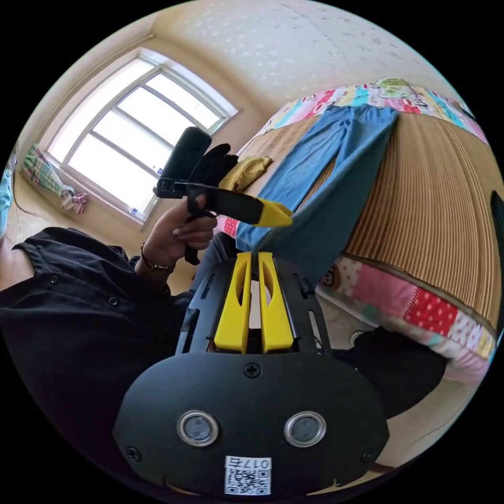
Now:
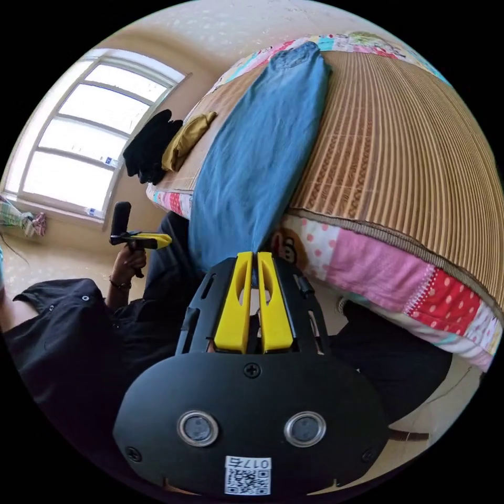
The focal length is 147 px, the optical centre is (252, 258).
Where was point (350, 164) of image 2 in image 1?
[372, 225]
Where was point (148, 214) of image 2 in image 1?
hidden
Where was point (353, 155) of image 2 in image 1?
[374, 219]
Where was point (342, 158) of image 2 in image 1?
[367, 220]
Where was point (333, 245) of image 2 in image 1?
[358, 273]
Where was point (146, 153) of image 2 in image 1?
[205, 177]
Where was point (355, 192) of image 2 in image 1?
[373, 243]
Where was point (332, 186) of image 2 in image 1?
[360, 238]
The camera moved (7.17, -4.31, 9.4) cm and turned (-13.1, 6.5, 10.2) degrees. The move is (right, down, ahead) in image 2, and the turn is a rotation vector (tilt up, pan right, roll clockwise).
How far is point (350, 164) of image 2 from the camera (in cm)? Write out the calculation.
Same point in image 1: (372, 225)
Lens distortion: too large to triangulate
Depth ~ 12.5 cm
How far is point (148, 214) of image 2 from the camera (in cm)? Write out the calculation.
Same point in image 1: hidden, so can't triangulate
Depth ~ 117.0 cm
